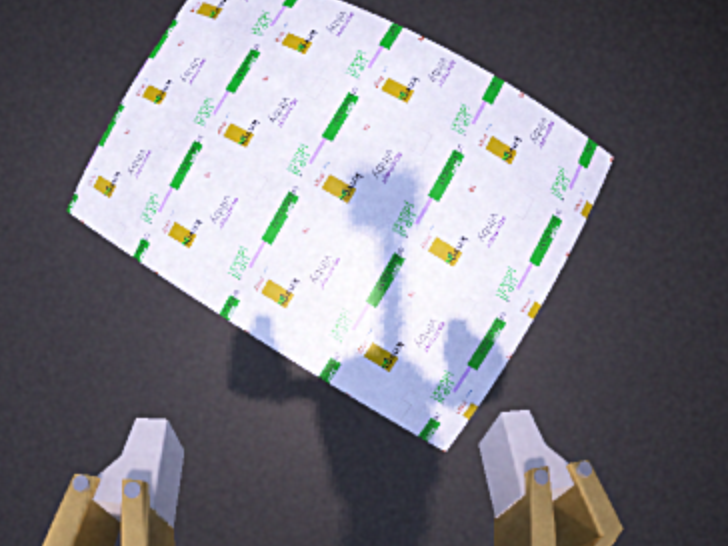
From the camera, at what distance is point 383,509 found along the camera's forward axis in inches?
9.73

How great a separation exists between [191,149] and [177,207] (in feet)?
0.123

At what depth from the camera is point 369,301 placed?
0.804 ft

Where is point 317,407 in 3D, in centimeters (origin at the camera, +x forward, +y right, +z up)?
(24.7, -2.7, -7.9)

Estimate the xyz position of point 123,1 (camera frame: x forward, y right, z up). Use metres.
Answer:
(0.246, -0.170, 0.209)

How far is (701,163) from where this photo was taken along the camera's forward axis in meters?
0.239

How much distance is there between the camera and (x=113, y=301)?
0.817ft

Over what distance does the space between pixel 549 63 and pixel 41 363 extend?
0.407 m

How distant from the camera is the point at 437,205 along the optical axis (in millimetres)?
243

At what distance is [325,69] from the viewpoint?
24.3 centimetres

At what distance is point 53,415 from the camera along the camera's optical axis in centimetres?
25.2

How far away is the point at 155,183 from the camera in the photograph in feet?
0.810

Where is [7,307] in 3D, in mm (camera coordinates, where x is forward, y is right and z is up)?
(251, -270, -23)

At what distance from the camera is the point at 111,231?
0.814ft

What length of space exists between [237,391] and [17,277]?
0.194 metres
